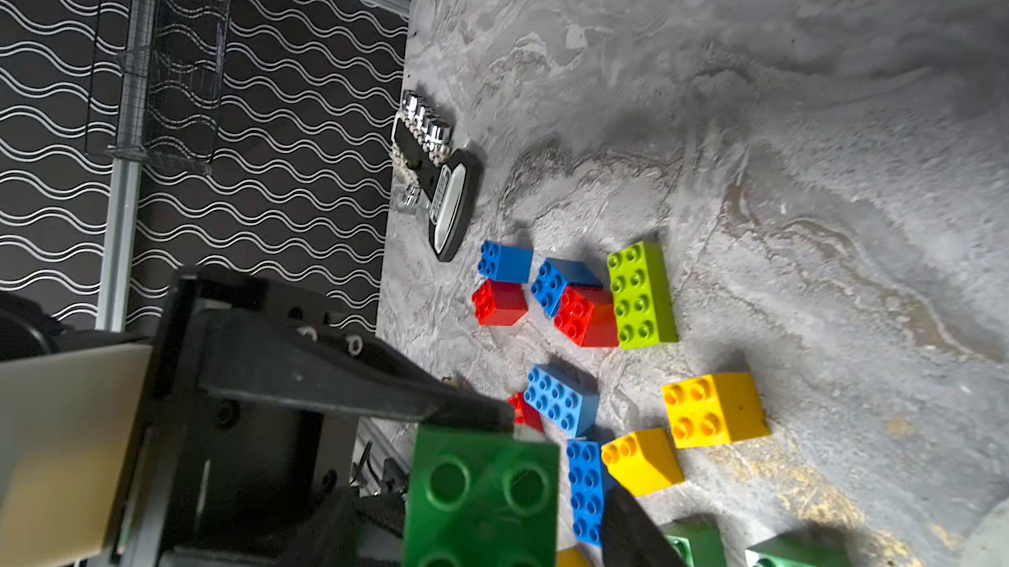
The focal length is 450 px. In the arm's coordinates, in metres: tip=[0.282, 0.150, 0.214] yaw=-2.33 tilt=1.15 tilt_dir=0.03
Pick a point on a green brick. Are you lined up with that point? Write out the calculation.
Green brick: at (480, 532)
Spot straight below the gripper: (483, 517)
Error right in the image ≈ 0.003 m
Error up in the image ≈ -0.001 m
Image right, in the arm's axes = (cos(yaw), sin(yaw)) = (cos(-2.33), sin(-2.33)) = (-0.688, -0.725)
Image up, in the arm's axes = (-sin(yaw), cos(yaw)) = (0.725, -0.688)
Move = error right · image right + error up · image up = 0.003 · (-0.688, -0.725) + (-0.001) · (0.725, -0.688) = (-0.003, -0.001) m
New position = tip + move = (0.282, 0.150) + (-0.003, -0.001) = (0.279, 0.149) m
Distance to move = √((-0.003)² + (-0.001)²) = 0.003 m
Lined up (within 0.02 m)? 0.003 < 0.02, so yes
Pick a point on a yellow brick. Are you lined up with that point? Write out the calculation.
Yellow brick: at (714, 406)
Spot straight below the gripper: (483, 517)
Error right in the image ≈ -0.048 m, ignoring height (the point only appears right of the landing spot because of the viewpoint)
Error up in the image ≈ 0.015 m
Image right, in the arm's axes = (cos(yaw), sin(yaw)) = (cos(-2.33), sin(-2.33)) = (-0.688, -0.725)
Image up, in the arm's axes = (-sin(yaw), cos(yaw)) = (0.725, -0.688)
Move = error right · image right + error up · image up = -0.048 · (-0.688, -0.725) + 0.015 · (0.725, -0.688) = (0.044, 0.024) m
New position = tip + move = (0.282, 0.150) + (0.044, 0.024) = (0.326, 0.174) m
Distance to move = √(0.044² + 0.024²) = 0.050 m
Lined up (within 0.02 m)? 0.050 ≥ 0.02, so no
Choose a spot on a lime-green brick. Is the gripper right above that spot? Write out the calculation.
Lime-green brick: at (639, 276)
Spot straight below the gripper: (483, 517)
Error right in the image ≈ -0.100 m, ignoring height (the point only appears right of the landing spot because of the viewpoint)
Error up in the image ≈ 0.089 m
Image right, in the arm's axes = (cos(yaw), sin(yaw)) = (cos(-2.33), sin(-2.33)) = (-0.688, -0.725)
Image up, in the arm's axes = (-sin(yaw), cos(yaw)) = (0.725, -0.688)
Move = error right · image right + error up · image up = -0.100 · (-0.688, -0.725) + 0.089 · (0.725, -0.688) = (0.133, 0.011) m
New position = tip + move = (0.282, 0.150) + (0.133, 0.011) = (0.415, 0.161) m
Distance to move = √(0.133² + 0.011²) = 0.133 m
Lined up (within 0.02 m)? 0.133 ≥ 0.02, so no
